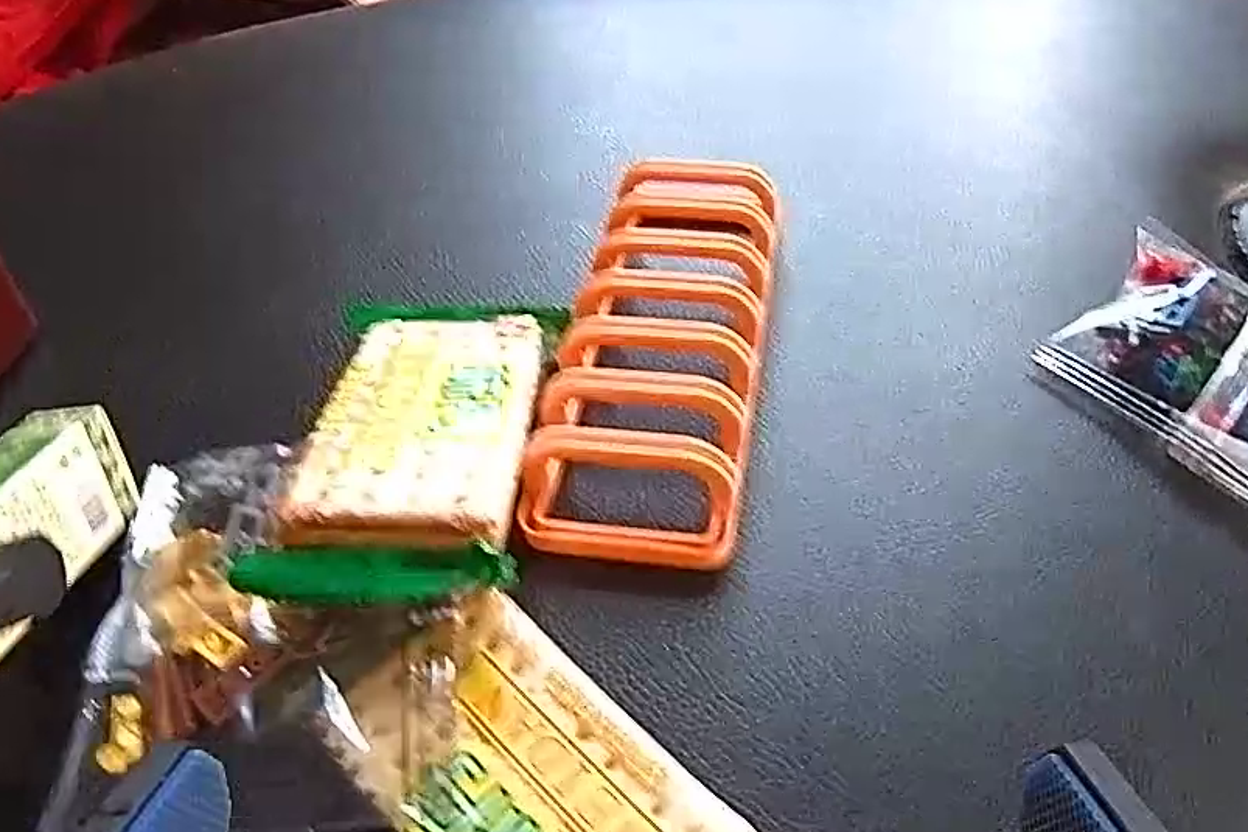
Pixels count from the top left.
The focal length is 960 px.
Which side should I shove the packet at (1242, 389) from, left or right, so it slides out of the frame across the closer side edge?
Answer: left
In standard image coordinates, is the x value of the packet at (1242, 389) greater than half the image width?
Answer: yes
